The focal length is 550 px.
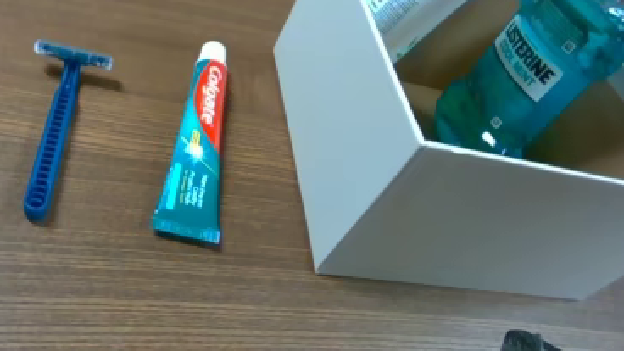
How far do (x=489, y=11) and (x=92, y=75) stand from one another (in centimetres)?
27.8

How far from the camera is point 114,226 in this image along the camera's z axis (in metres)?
0.257

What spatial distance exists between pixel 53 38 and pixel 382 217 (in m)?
0.226

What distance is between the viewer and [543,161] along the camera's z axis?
1.329 feet

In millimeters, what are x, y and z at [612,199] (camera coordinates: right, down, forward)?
(136, 11, 272)

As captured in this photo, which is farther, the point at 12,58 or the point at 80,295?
the point at 12,58

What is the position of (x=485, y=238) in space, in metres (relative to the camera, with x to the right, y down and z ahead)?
(0.084, 0.031, 0.285)

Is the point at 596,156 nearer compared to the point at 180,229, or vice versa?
the point at 180,229

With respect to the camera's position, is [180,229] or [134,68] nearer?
[180,229]

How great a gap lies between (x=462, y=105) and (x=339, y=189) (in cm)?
15.9

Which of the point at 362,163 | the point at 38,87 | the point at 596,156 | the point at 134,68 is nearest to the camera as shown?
the point at 362,163

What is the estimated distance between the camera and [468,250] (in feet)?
0.958

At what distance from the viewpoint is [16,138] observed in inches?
10.35

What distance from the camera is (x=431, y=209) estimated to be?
256 millimetres

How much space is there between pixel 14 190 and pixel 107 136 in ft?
0.198

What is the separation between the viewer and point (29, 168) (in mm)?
255

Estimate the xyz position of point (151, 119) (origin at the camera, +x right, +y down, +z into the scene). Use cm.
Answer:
(-9.3, -3.3, 31.1)

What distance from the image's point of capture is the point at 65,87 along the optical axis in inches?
11.28

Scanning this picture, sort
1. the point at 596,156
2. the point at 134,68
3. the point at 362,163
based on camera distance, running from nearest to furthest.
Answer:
the point at 362,163, the point at 134,68, the point at 596,156

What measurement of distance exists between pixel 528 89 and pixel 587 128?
0.056 metres

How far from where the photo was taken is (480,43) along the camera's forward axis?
1.412 ft

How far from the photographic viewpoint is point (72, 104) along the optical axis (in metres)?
0.283

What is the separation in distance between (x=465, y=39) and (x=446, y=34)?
0.017 m
